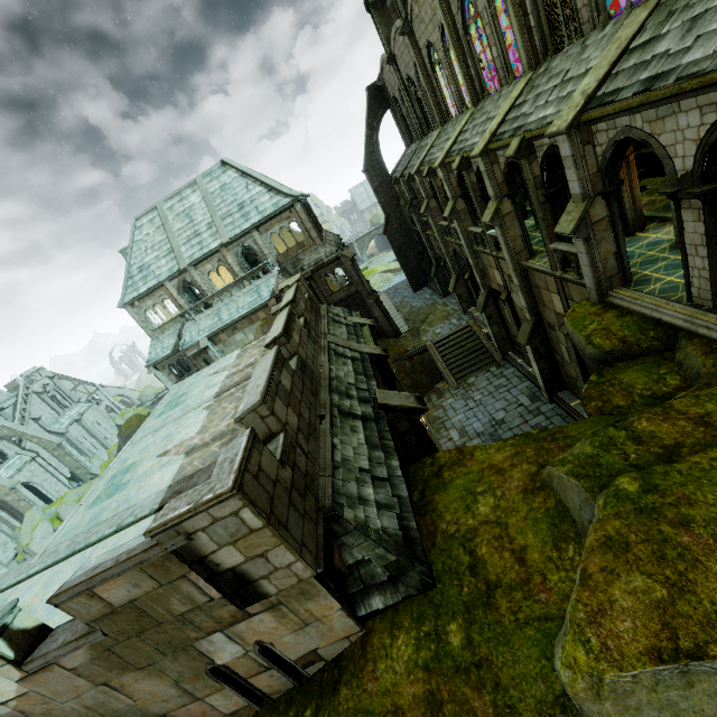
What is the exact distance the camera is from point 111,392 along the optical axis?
63031 mm

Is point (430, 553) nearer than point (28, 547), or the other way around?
point (430, 553)

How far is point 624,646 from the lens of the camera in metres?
3.20

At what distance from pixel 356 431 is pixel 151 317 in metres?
33.4

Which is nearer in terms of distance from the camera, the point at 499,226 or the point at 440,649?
the point at 440,649

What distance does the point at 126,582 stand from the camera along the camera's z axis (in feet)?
16.3

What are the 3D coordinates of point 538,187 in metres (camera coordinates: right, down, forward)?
(6.67, -6.34, 13.30)

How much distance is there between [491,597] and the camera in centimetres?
512

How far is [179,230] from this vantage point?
105 feet

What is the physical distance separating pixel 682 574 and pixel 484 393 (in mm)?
22070

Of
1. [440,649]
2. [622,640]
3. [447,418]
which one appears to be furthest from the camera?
[447,418]

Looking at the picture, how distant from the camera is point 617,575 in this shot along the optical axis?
3582mm

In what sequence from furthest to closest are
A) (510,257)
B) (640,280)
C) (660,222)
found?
(510,257)
(660,222)
(640,280)

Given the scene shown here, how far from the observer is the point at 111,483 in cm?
1205

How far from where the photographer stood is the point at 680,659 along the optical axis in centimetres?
298

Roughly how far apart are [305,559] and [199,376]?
1508cm

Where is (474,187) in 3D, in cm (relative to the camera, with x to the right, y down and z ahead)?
(604, -891, 1869)

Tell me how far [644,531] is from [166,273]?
35.6 metres

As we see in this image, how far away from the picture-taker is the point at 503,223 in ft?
54.2

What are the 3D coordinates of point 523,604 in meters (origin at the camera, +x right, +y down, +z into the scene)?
(2.21, 3.30, 4.80)

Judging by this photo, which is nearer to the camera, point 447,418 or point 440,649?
point 440,649

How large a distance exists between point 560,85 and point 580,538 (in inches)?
538

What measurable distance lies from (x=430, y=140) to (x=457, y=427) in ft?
70.0
